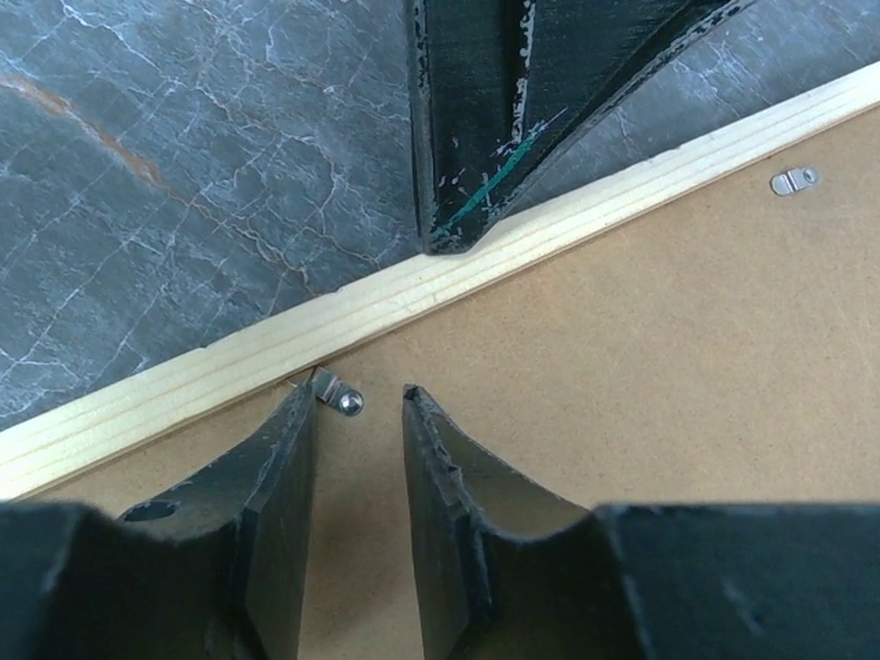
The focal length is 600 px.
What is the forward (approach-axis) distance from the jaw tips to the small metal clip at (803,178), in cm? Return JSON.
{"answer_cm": 9.9}

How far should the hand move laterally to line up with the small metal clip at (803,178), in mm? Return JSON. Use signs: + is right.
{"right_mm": 162}

